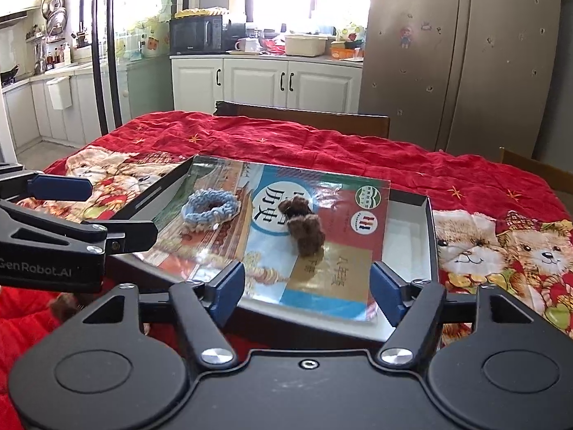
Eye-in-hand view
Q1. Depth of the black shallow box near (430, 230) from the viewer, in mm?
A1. 300 mm

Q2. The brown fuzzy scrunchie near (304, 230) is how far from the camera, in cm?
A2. 28.4 cm

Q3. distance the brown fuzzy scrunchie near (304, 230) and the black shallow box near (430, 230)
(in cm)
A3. 13.2 cm

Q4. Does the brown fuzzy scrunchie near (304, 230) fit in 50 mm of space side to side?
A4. yes

